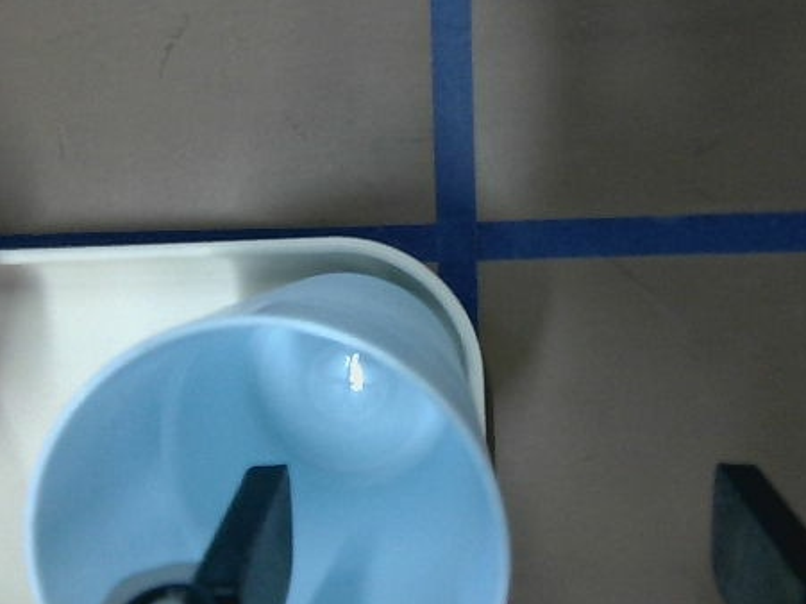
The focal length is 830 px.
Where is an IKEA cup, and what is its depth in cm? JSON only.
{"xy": [329, 376], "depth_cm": 21.0}
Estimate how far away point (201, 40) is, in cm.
20.4
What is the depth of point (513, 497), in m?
0.215
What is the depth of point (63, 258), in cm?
20.8
